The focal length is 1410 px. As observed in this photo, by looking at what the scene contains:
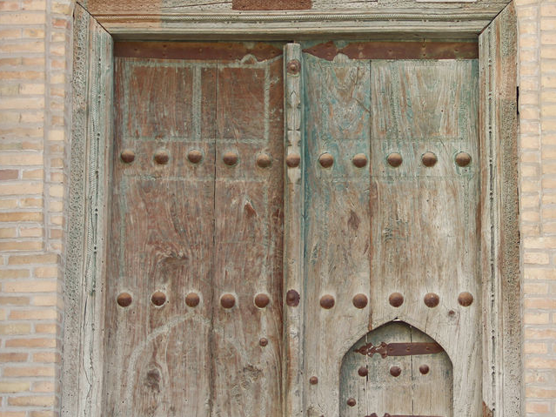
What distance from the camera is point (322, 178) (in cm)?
683

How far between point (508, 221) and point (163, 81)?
1.83 m

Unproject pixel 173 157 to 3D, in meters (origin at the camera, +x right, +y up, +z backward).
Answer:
(-0.51, 0.25, -6.89)

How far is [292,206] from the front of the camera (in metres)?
6.71

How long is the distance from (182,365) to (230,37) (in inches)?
63.5

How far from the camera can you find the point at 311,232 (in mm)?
6758

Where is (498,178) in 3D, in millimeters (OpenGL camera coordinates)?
(1042, 141, -6615)

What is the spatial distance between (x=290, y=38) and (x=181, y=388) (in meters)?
1.78

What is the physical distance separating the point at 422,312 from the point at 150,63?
182cm

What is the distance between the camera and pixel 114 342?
6.72 metres

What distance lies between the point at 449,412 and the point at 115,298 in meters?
1.68

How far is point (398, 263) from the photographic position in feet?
22.0

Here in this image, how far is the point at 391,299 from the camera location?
664 centimetres

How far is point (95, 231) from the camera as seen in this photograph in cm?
673

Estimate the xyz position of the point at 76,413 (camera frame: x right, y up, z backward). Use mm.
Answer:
(-922, -936, -6496)

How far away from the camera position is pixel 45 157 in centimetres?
658

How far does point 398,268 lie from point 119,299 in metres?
1.33

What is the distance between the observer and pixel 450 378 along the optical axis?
656 cm
